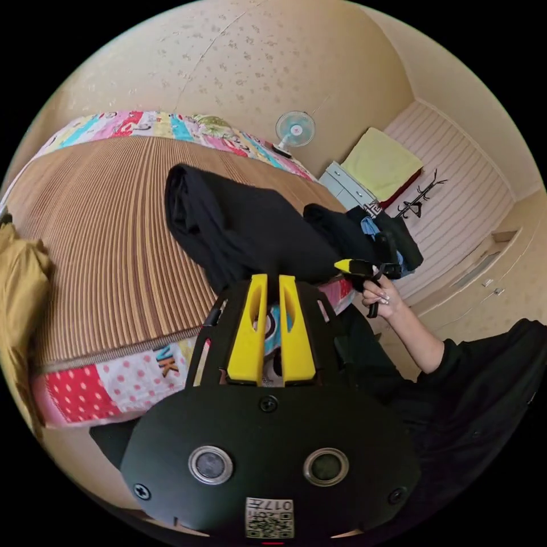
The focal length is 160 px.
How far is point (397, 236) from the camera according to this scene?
556 millimetres

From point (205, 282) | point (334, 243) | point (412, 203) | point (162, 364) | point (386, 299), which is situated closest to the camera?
point (162, 364)

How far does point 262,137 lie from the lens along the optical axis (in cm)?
125.2

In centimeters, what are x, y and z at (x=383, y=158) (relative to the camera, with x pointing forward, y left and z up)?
(154.7, -148.4, 169.4)

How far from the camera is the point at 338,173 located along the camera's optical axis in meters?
1.932

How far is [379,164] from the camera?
162.2 cm

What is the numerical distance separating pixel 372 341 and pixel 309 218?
0.475m

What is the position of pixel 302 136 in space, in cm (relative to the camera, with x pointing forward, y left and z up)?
(114.2, -24.7, 135.0)

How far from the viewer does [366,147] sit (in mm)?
1631

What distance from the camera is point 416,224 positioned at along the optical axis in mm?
1673

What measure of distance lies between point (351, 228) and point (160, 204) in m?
0.576

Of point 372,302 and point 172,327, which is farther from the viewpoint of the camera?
point 372,302

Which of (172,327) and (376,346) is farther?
(376,346)

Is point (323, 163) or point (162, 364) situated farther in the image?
point (323, 163)

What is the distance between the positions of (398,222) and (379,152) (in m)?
2.024

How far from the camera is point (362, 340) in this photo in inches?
17.48

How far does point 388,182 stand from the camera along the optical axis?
1640 mm

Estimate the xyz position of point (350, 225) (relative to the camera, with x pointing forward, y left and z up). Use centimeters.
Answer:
(52.6, -26.8, 19.6)

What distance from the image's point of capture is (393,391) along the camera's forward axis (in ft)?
0.959

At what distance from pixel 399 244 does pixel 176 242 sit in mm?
769

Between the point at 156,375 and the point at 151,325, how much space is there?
0.219ft

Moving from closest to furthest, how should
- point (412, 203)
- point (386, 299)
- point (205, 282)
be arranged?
point (205, 282), point (386, 299), point (412, 203)

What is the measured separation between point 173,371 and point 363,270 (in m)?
0.380
